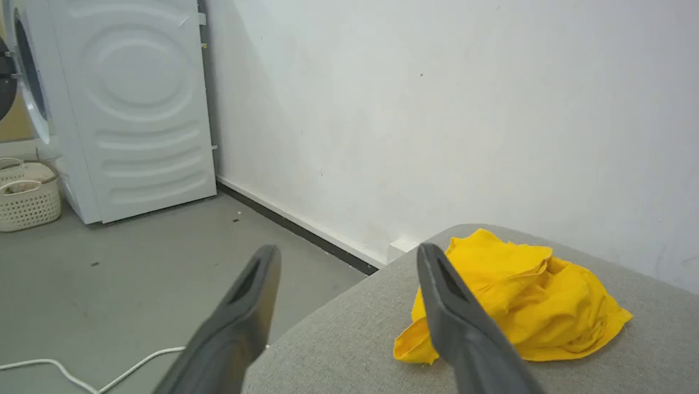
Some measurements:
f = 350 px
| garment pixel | <528, 306> |
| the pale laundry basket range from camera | 1164 millimetres |
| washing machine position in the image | <119, 84> |
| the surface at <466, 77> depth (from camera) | 711 millimetres |
